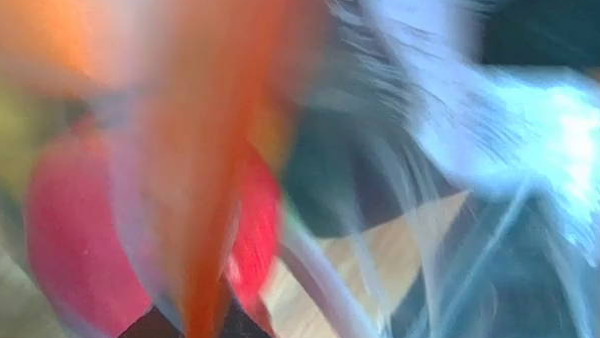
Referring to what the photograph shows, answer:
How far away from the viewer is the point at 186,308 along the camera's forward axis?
0.357 ft

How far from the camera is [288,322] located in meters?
0.383

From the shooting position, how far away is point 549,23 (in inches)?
4.34

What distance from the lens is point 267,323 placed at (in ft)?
1.195

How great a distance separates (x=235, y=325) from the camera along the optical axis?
0.337ft

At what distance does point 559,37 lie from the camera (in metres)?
0.112

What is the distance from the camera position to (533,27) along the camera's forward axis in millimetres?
111

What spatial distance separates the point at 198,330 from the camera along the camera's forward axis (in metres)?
0.100

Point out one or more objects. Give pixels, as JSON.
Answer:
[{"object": "orange-red zip strip", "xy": [213, 124]}]
